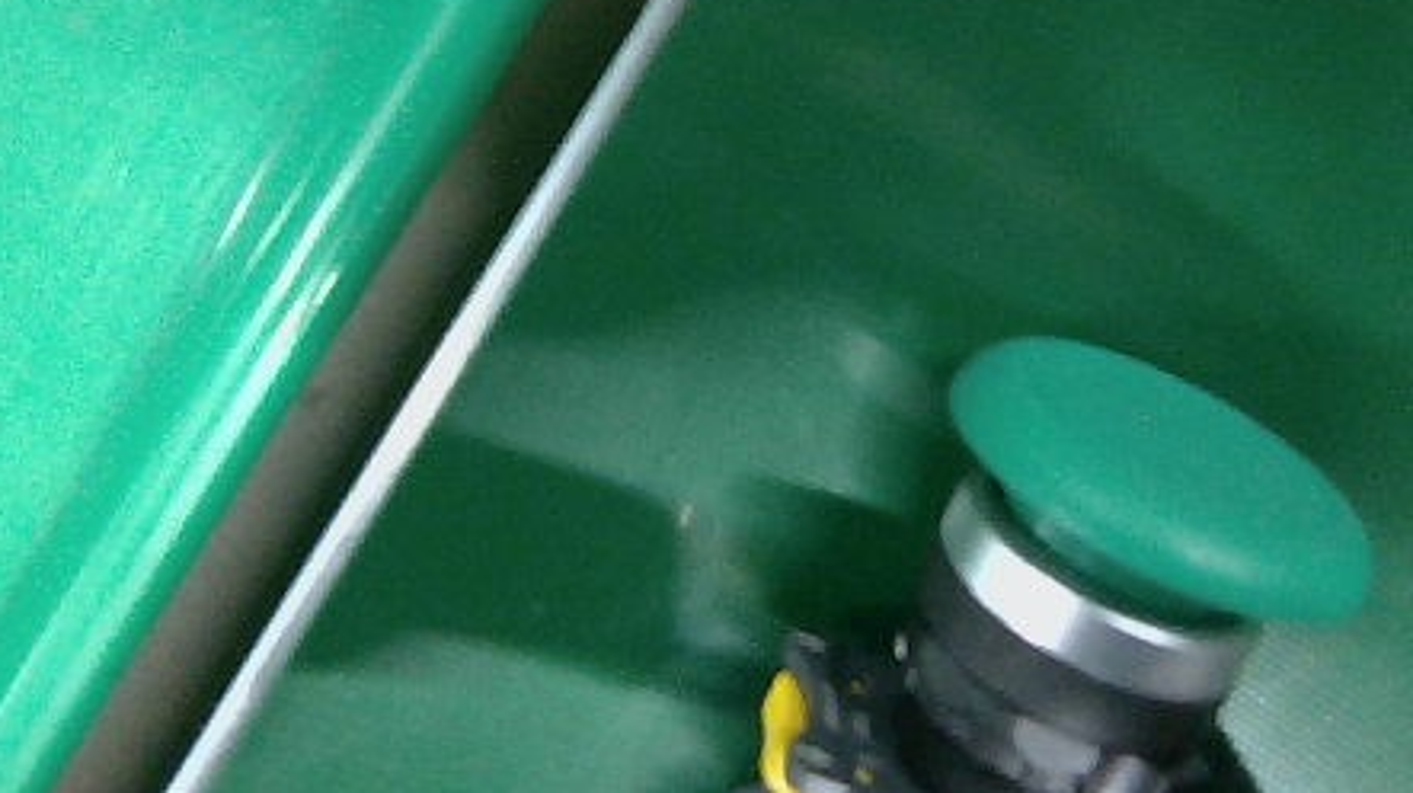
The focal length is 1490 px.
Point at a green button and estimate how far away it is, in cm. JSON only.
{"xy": [1152, 484], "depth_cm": 12.5}
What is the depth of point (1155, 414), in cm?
13.3
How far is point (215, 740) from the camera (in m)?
0.147
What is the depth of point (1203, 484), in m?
0.127
